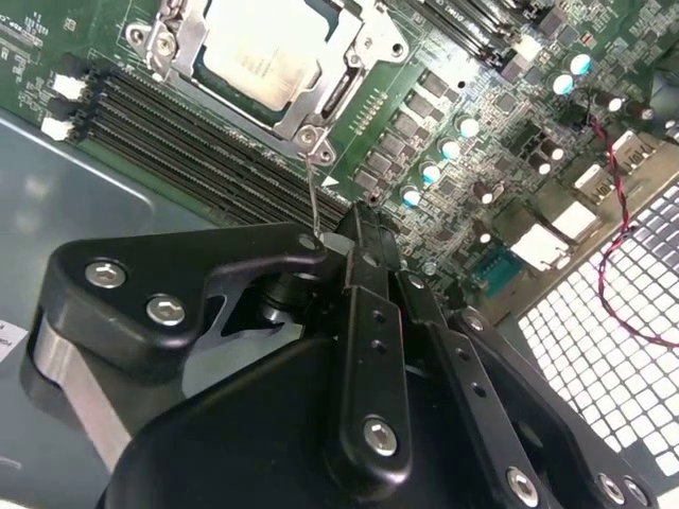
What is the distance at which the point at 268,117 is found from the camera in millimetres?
187

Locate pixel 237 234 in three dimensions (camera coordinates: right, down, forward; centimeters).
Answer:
(-2.3, -0.4, 9.8)

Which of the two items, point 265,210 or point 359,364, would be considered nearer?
point 359,364

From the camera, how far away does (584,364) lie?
16.3 cm

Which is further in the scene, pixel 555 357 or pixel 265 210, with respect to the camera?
pixel 265 210

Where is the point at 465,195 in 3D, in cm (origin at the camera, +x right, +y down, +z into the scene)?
(6.4, -2.8, 21.0)

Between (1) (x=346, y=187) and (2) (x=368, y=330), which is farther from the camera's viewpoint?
(1) (x=346, y=187)

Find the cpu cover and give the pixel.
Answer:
[355, 48]

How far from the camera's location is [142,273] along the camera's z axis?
74mm

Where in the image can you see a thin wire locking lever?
(310, 180)

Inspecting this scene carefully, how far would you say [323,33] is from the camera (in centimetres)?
16.7

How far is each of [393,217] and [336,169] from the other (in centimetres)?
3.9

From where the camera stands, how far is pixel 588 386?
0.514 feet

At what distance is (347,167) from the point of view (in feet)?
0.667

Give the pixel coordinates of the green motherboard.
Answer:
[483, 138]

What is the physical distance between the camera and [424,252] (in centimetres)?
22.8

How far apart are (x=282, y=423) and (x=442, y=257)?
17.8 cm

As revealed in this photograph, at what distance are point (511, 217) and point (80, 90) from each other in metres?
0.200

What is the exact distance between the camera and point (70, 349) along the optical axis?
0.222ft
